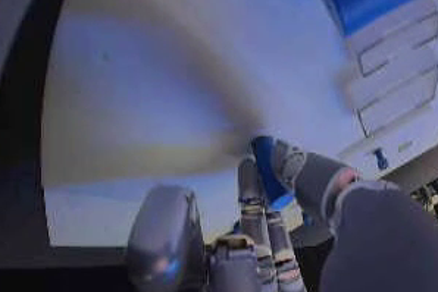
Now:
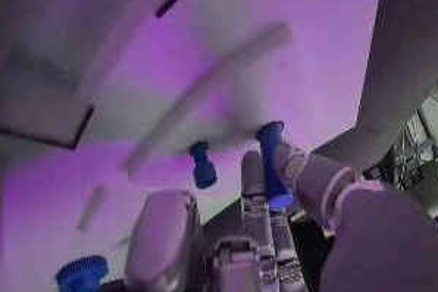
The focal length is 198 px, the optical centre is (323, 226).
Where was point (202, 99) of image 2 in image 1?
[392, 130]
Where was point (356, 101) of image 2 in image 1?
out of view
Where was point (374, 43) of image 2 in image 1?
out of view
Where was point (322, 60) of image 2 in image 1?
[434, 114]
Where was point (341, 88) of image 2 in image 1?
out of view
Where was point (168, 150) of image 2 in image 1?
[366, 150]
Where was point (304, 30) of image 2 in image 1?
[432, 104]
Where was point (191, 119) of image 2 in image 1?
[384, 138]
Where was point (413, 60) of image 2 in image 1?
out of view
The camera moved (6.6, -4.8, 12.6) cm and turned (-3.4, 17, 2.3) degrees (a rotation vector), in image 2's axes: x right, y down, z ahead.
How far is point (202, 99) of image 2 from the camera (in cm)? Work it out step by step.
In image 1: (392, 130)
Lens distortion: too large to triangulate
Estimated depth ≈ 7.3 cm
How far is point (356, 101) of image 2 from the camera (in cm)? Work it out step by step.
In image 1: out of view, so can't triangulate
Estimated depth ≈ 17.3 cm
